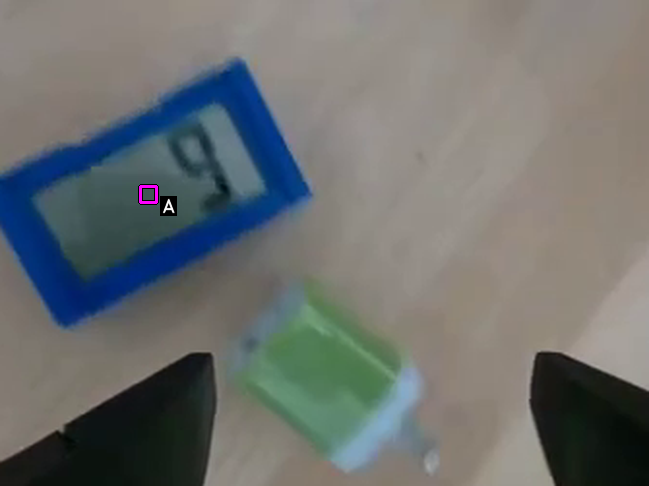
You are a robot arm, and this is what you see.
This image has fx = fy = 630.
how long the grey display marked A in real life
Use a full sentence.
Along its longest axis, the grey display marked A measures 6.2 centimetres.
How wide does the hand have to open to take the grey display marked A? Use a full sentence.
From the image, the width of the grey display marked A is estimated at 3.4 centimetres.
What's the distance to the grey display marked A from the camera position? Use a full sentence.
Relative to the camera, the grey display marked A sits at a depth of 13.9 centimetres.
